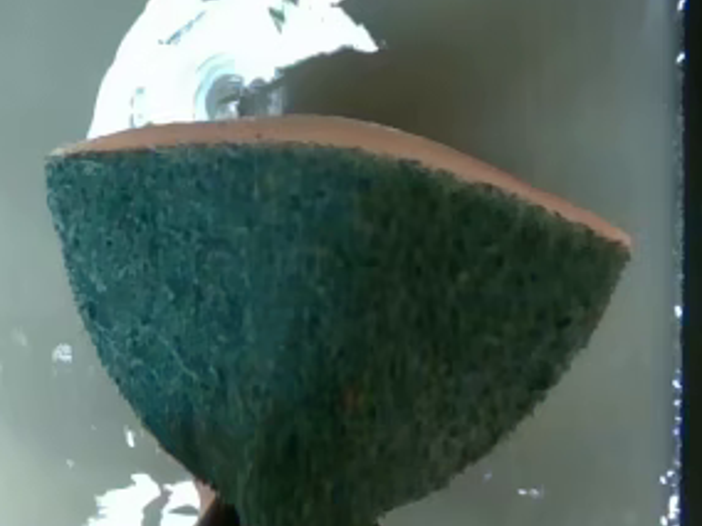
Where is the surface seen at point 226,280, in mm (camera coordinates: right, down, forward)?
(-12, 2, 76)

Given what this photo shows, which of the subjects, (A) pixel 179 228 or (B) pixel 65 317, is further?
(B) pixel 65 317

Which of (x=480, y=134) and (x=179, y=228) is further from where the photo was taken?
(x=480, y=134)

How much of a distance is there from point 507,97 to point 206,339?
0.291ft

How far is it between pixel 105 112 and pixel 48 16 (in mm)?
20

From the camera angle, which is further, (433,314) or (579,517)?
(579,517)

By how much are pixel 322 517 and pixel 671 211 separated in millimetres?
102

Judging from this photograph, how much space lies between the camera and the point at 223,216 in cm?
7.5

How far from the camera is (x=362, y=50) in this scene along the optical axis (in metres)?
0.144

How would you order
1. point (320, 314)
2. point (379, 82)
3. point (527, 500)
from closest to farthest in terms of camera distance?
point (320, 314), point (379, 82), point (527, 500)

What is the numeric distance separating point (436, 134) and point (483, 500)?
76 millimetres

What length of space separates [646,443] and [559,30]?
8.2 cm

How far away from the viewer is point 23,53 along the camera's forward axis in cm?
14.4

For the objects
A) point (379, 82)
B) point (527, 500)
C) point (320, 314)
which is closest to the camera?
point (320, 314)

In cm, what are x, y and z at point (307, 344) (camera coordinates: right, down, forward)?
(-0.4, 0.7, 7.5)

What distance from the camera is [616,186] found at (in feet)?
0.492

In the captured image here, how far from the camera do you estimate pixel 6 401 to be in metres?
0.165

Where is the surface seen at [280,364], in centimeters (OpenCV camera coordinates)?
(-0.7, 0.9, 7.5)

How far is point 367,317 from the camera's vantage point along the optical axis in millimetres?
75

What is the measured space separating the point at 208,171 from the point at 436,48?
7.9cm

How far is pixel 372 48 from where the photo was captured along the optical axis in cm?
14.3

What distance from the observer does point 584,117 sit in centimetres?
14.7

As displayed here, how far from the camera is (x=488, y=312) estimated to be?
0.078m
